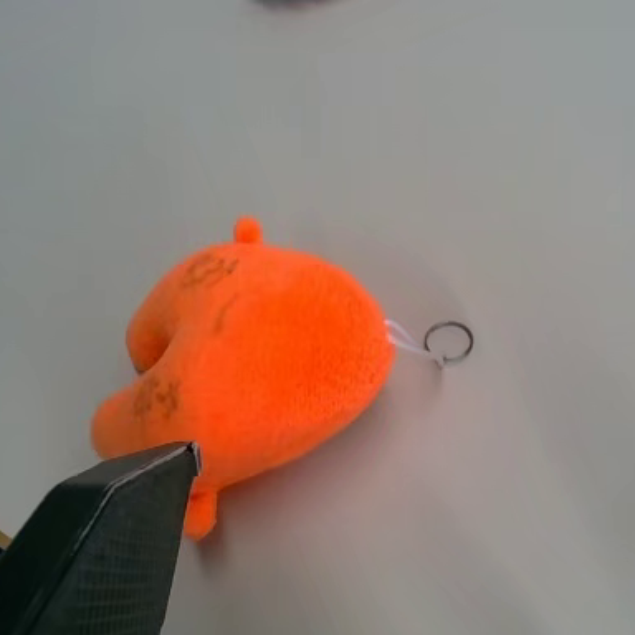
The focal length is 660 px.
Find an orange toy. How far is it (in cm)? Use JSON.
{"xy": [247, 362], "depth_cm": 17.2}
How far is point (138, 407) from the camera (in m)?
0.178
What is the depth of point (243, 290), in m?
0.177
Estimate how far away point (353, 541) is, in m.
0.200
